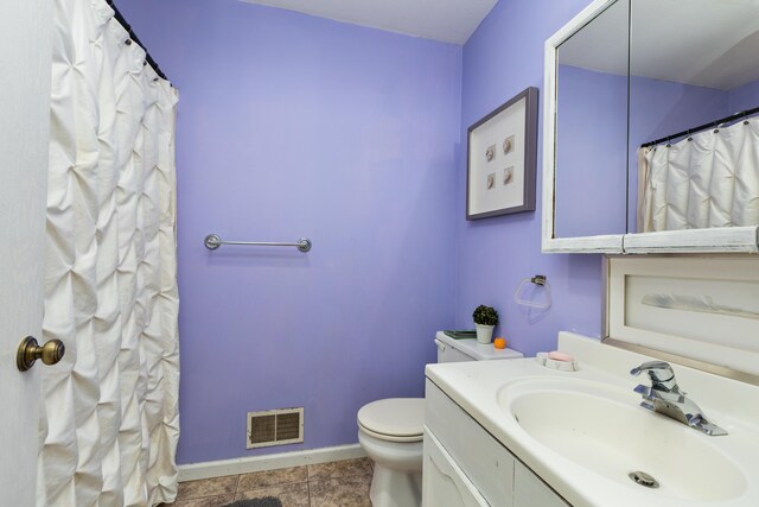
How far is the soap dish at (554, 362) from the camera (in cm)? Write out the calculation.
Edges: (535, 357), (577, 365)
Actual span ≈ 12.4 cm
Apparent span = sqrt((577 - 535)^2 + (365 - 357)^2) = 43 px
Focal length ≈ 340 px
Distance = focal length * actual span / apparent span = 340 * 12.4 / 43 = 98.0 cm
